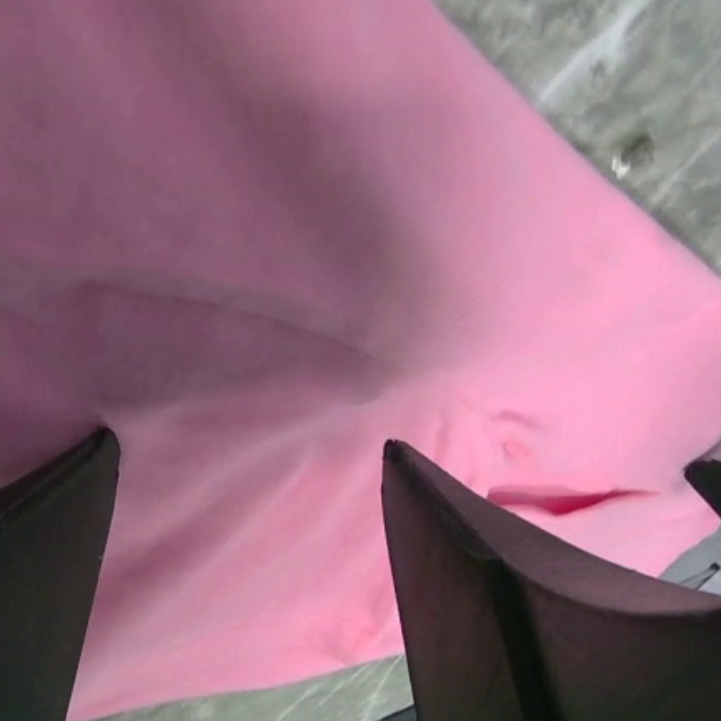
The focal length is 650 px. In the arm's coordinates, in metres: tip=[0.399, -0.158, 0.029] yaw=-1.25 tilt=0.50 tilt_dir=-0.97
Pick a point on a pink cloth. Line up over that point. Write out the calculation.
Pink cloth: at (238, 218)
Spot straight below the gripper: (226, 419)
Offset right in the image ≈ 0.007 m
Offset up in the image ≈ 0.050 m
Image right, in the arm's axes = (cos(yaw), sin(yaw)) = (cos(-1.25), sin(-1.25)) = (0.315, -0.949)
Image up, in the arm's axes = (-sin(yaw), cos(yaw)) = (0.949, 0.315)
Move = offset right * image right + offset up * image up = 0.007 * (0.315, -0.949) + 0.050 * (0.949, 0.315) = (0.050, 0.009) m
Goal = tip + move = (0.399, -0.158) + (0.050, 0.009) = (0.449, -0.149) m
Distance to move = sqrt(0.050^2 + 0.009^2) = 0.051 m
Lined up to begin with (within 0.02 m)? 0.051 >= 0.02, so no
